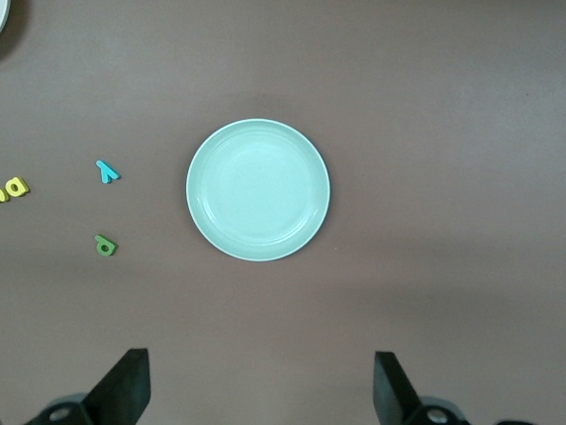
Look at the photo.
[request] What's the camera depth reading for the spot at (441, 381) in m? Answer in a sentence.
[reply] It's roughly 0.61 metres from the lens.
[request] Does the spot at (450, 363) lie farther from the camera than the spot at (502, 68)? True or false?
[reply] true
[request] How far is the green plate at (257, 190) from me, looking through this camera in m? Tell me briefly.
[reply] Close to 0.55 metres.
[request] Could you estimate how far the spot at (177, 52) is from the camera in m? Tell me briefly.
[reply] About 0.52 metres.
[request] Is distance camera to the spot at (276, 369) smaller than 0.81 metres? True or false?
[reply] true
